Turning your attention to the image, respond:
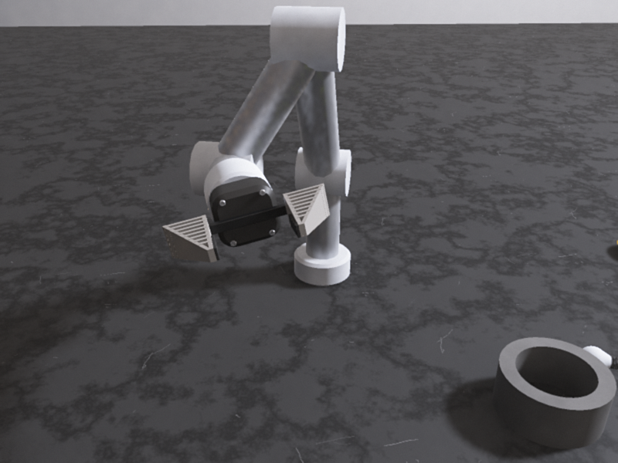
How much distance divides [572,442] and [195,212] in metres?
0.69

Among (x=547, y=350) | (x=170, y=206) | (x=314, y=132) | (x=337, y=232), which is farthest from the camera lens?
(x=170, y=206)

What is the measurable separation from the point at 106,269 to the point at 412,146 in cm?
79.3

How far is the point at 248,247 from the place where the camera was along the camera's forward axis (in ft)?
2.91

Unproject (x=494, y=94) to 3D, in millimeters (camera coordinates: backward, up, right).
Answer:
(-1831, 441, 598)

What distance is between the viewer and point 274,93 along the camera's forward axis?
0.56 meters

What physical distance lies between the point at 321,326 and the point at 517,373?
24.1cm

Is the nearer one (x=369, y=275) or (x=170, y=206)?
(x=369, y=275)

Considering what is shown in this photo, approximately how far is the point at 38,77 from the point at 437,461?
6.637ft

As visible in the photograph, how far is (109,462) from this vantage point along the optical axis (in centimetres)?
51.4

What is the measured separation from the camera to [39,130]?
1447 mm

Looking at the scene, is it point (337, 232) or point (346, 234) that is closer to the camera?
point (337, 232)

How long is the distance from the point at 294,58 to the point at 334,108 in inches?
3.95

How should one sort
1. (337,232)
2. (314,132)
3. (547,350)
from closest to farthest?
(547,350) < (314,132) < (337,232)

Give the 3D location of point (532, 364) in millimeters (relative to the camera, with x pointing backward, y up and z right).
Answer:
(-600, -141, 236)

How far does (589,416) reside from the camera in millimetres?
514

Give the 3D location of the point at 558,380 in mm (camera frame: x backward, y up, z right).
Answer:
(-601, -157, 264)

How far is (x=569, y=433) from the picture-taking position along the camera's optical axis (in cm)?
52.1

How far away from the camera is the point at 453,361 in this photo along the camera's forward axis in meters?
0.64

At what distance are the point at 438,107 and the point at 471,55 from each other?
0.97 meters

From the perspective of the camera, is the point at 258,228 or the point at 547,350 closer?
the point at 258,228

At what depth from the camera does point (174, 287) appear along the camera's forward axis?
0.78m

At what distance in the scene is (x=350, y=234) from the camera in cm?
92.6
